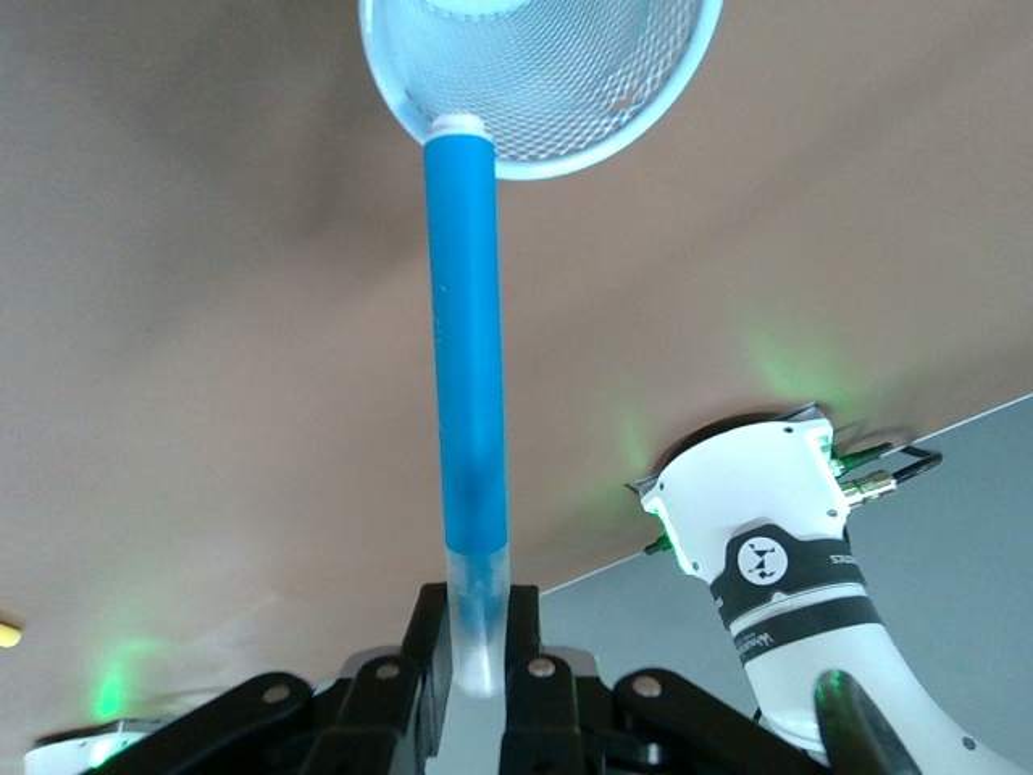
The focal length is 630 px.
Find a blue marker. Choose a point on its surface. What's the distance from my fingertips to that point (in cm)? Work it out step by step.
Where the fingertips would meet: pixel (479, 617), depth ≈ 16.4 cm
Blue marker: pixel (460, 149), depth ≈ 12.5 cm
Forward = object depth − fingertip depth = 12.5 − 16.4 = -3.9 cm
Right of the fingertips ≈ -0.1 cm
Down from the fingertips ≈ -10.8 cm
Total distance = √(forward² + right² + down²) = √((-3.9)² + (-0.1)² + (-10.8)²) = 11.5 cm
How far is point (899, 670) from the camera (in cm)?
44.5
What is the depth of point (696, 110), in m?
0.287
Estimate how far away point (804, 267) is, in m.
0.394
